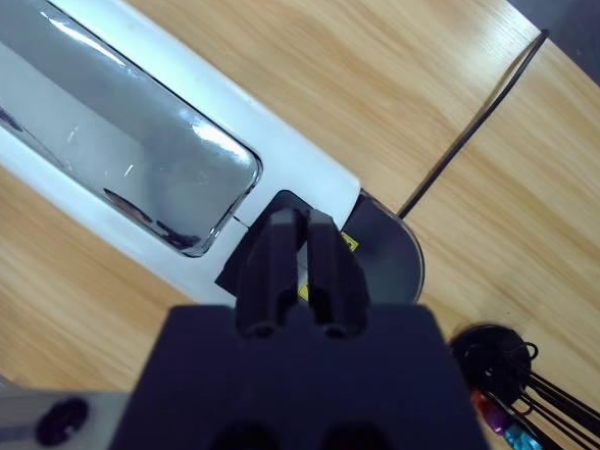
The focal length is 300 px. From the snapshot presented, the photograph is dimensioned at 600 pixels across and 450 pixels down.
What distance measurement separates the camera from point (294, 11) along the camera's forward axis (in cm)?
33.5

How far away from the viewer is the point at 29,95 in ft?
0.376

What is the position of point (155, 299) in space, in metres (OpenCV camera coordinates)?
(-0.160, 0.083, 0.334)

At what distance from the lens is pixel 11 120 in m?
0.115

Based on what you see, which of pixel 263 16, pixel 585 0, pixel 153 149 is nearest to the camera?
pixel 153 149

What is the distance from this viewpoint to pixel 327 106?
1.116 ft

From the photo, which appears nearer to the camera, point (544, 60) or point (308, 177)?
point (308, 177)

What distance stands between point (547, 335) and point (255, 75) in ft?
1.521

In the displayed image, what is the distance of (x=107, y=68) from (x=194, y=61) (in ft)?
0.112

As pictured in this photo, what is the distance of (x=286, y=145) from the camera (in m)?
0.130

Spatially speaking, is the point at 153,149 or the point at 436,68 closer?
the point at 153,149

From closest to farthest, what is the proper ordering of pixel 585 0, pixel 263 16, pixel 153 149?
pixel 153 149, pixel 263 16, pixel 585 0

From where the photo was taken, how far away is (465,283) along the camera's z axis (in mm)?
356

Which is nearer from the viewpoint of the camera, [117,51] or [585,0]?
[117,51]

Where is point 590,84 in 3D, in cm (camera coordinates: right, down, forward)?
(34.9, -17.0, 35.7)

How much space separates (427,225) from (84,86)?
1.091 feet

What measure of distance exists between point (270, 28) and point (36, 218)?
0.328 metres

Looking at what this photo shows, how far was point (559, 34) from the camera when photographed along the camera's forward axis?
3.756ft

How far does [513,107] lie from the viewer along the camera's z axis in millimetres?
352

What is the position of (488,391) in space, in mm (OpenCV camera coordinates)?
(218, 193, 344)

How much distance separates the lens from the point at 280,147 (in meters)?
0.128

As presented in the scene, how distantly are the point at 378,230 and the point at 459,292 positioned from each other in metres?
0.243

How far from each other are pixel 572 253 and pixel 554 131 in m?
0.149
